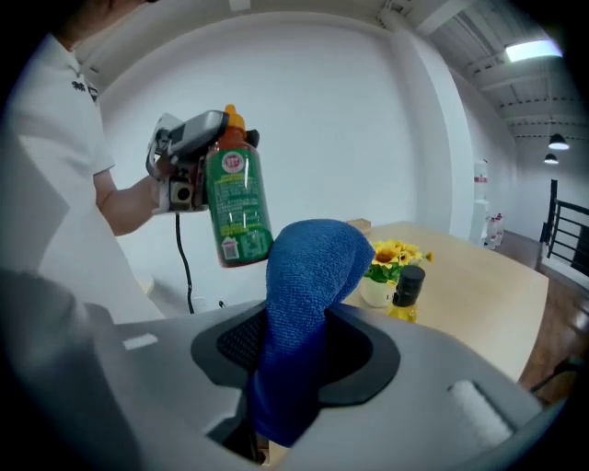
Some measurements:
I'm trying to figure out if point (202, 280) or point (223, 122) is closer to the camera. Which? -> Point (223, 122).
Find the green label and give the pixel. -> (234, 207)
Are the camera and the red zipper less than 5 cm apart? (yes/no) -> Red zipper not visible.
How far from point (280, 179) is point (381, 207)? A rough figure will do. -> 73 cm.
